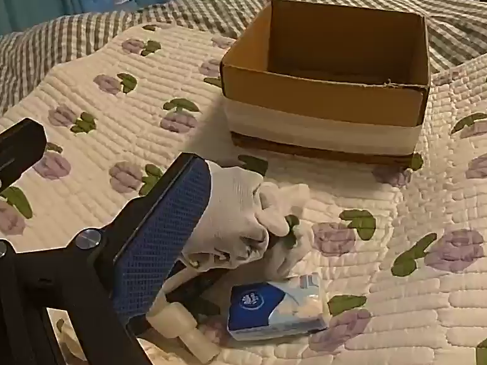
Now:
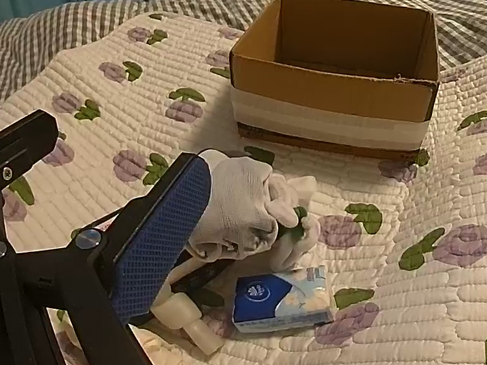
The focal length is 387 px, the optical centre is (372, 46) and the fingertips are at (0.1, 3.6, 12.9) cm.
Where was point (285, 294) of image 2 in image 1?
[279, 302]
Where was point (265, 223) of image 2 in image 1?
[256, 232]
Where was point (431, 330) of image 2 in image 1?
[422, 337]
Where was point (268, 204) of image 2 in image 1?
[259, 213]
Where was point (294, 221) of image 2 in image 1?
[285, 230]
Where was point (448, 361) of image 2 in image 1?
out of view
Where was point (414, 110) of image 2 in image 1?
[405, 115]
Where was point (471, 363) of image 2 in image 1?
out of view
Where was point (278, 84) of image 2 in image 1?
[269, 92]
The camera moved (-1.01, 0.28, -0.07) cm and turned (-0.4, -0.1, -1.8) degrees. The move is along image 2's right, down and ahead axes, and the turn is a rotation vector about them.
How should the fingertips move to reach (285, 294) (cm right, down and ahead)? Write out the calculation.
Match in image 1: (279, 302)
Lens distortion: too large to triangulate
Depth: about 22.9 cm
Right of the camera: about -6.2 cm
Down from the camera: about 17.6 cm
Offset = (right, down, depth) - fingertips = (-6.2, 17.6, 22.9) - (0.1, 3.6, 12.9) = (-6.3, 14.0, 10.0) cm
Between the fingers? no
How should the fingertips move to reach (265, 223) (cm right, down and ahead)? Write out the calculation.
Match in image 1: (256, 232)
Lens distortion: too large to triangulate
Depth: about 23.2 cm
Right of the camera: about -7.1 cm
Down from the camera: about 11.8 cm
Offset = (right, down, depth) - fingertips = (-7.1, 11.8, 23.2) - (0.1, 3.6, 12.9) = (-7.2, 8.2, 10.3) cm
Between the fingers? no
